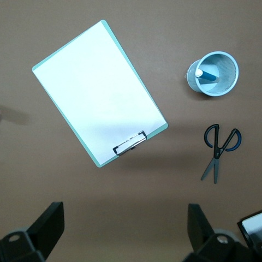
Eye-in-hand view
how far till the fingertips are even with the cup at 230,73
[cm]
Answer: 30.9 cm.
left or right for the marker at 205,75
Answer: Right.
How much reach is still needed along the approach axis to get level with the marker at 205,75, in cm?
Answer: 30.1 cm.
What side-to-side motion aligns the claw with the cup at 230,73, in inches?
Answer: Right: 8.1 in.
